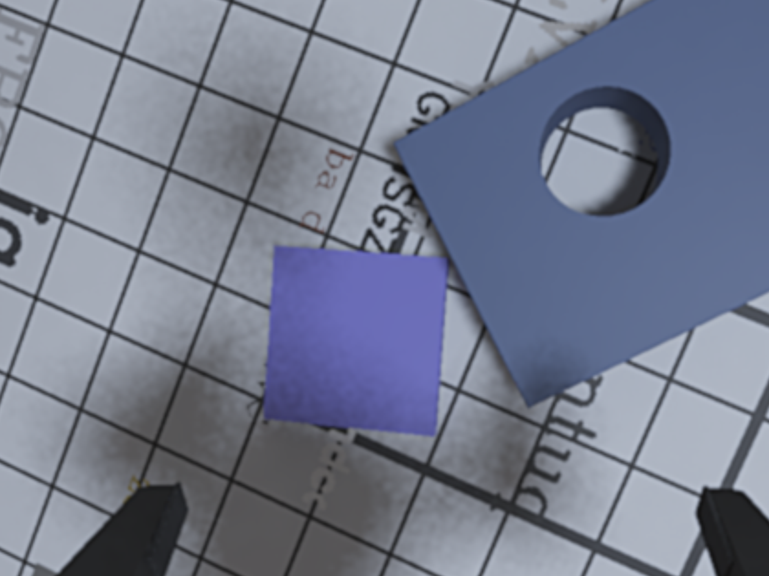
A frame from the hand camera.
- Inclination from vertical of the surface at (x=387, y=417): 90°
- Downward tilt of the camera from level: 76°
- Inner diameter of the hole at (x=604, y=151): 0.038 m
